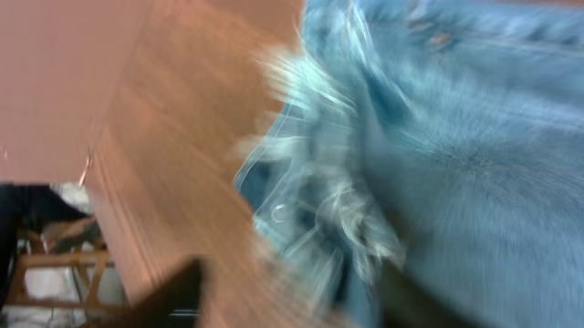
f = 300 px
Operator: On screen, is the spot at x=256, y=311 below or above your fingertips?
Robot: below
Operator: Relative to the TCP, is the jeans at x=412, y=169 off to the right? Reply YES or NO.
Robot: YES
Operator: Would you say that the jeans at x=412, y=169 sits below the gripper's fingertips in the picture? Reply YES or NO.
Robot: NO
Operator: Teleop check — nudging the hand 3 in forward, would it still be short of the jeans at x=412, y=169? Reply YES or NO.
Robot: YES
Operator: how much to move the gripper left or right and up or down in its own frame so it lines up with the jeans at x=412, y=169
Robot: 3.6 in to the right; 1.0 in down
